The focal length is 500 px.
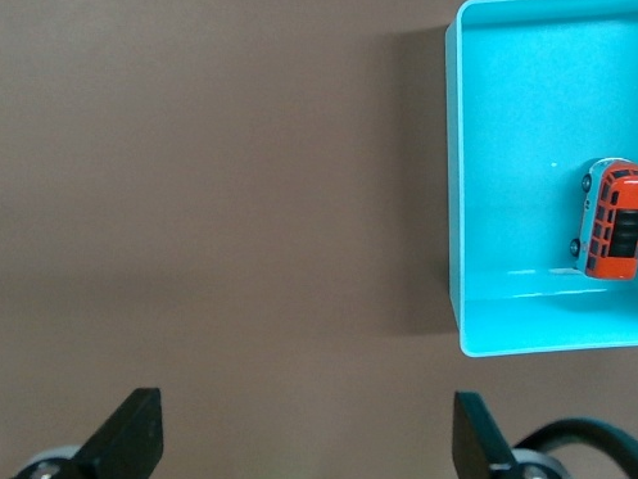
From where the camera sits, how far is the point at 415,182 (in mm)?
525

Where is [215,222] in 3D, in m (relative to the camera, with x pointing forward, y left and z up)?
(0.551, 0.113, 0.019)

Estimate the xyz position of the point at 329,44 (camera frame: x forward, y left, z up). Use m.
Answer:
(0.485, -0.010, 0.194)

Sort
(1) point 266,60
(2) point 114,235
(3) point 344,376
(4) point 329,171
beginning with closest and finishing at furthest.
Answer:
(1) point 266,60
(4) point 329,171
(2) point 114,235
(3) point 344,376

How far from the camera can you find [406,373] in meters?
0.598

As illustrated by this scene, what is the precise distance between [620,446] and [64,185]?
0.566m

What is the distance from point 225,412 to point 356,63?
44.2cm

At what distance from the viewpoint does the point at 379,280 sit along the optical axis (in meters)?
0.563

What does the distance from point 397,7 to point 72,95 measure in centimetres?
34.2

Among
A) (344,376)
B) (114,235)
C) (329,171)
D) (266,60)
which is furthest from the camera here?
(344,376)

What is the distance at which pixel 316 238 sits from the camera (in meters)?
0.550

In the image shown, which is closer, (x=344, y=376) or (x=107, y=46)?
(x=107, y=46)

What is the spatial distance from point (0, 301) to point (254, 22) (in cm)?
43.4

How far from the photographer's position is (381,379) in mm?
603

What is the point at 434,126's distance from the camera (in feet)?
1.658

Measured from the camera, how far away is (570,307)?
1.725ft

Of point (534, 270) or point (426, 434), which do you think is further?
point (426, 434)

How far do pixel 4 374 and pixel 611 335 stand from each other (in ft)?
2.251

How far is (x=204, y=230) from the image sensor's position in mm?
555

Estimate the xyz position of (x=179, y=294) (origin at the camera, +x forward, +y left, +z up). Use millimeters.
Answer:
(581, 160, -63)

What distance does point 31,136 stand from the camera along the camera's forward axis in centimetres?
53.2

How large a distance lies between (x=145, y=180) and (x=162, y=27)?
15.8 cm

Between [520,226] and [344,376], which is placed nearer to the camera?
[520,226]
